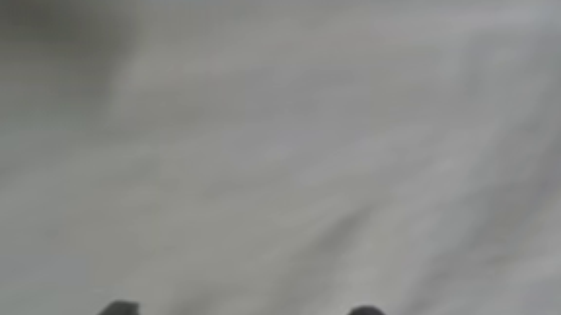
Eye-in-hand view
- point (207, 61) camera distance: 4.9in
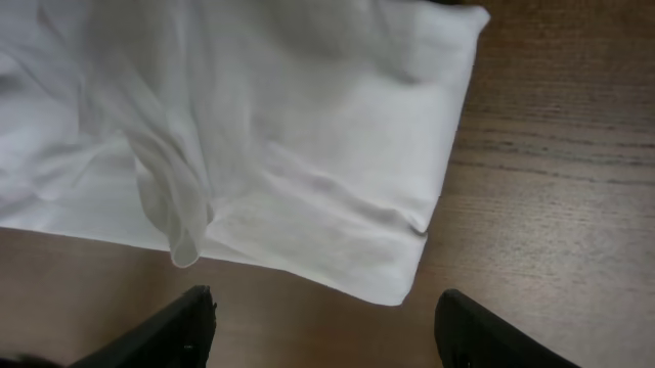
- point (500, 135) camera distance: 6.9in
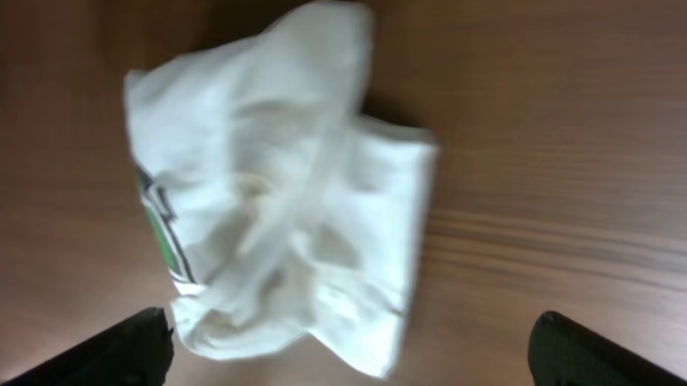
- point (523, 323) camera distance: 9.1in
